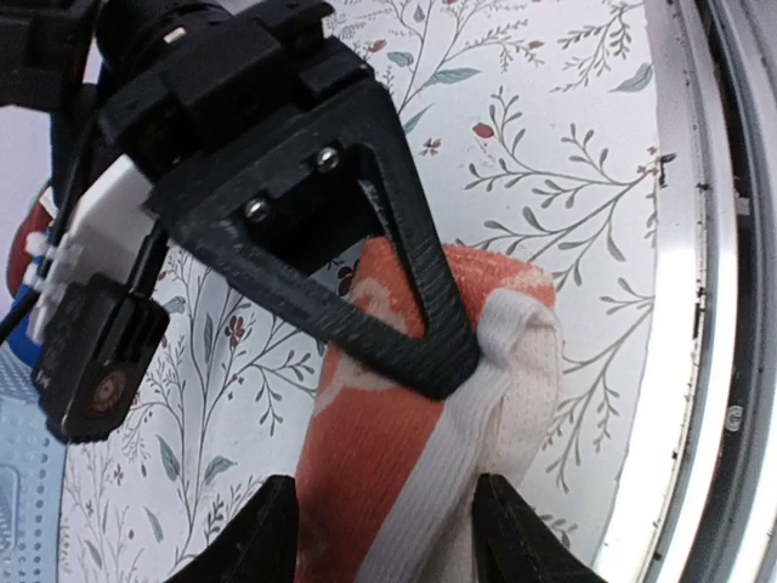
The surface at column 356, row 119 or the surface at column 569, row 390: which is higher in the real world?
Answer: It's the surface at column 356, row 119.
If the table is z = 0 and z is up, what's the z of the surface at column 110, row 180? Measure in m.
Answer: Its height is 0.105 meters.
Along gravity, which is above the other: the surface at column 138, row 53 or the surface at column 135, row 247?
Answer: It's the surface at column 138, row 53.
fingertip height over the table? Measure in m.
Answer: The tips are 0.048 meters up.
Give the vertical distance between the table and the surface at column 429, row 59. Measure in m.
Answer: It's 0.000 meters up.
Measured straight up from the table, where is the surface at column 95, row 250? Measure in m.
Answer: It's 0.098 meters up.
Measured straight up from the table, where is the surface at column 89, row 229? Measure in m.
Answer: Its height is 0.103 meters.
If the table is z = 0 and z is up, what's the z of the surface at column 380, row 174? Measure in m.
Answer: Its height is 0.069 meters.
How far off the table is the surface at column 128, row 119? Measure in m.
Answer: It's 0.117 meters up.
